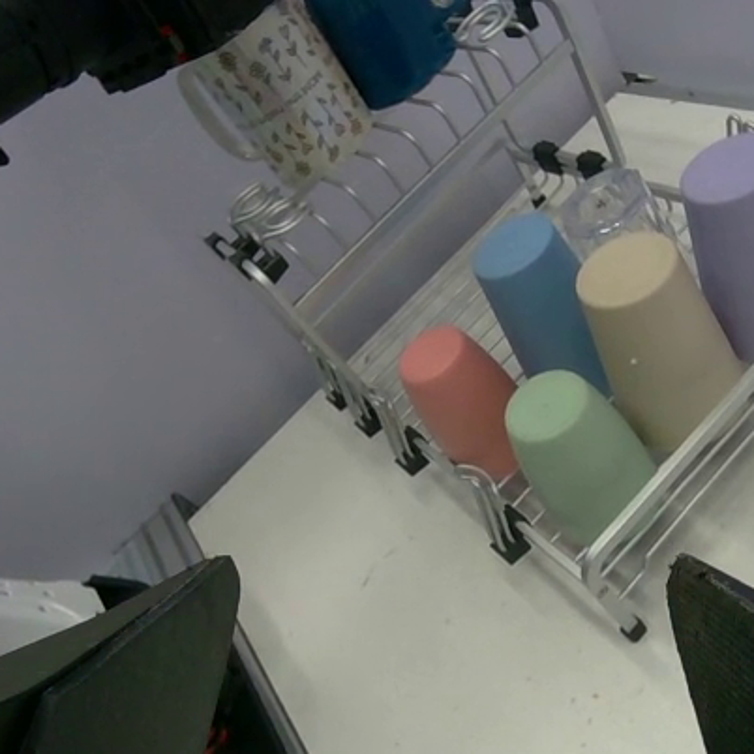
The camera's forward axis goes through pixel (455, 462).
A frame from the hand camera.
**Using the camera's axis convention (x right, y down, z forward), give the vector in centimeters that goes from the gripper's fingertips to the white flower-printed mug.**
(-11.6, -25.6, 33.2)

